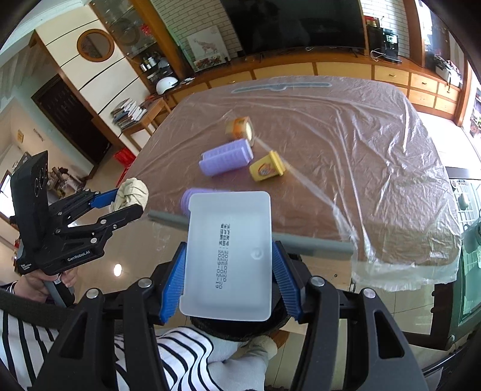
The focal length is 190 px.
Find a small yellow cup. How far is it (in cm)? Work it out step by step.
Location: (269, 166)
Edge pixels: (251, 175), (281, 160)
Size in pixels = √((281 - 251)² + (175 - 160)²) = 34 px
Real size ≈ 4.5 cm
Depth = focal length · real size / size in pixels = 190 · 4.5 / 34 = 25.1 cm
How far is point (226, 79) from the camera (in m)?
1.501
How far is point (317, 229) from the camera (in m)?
0.192
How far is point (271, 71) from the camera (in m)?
1.329
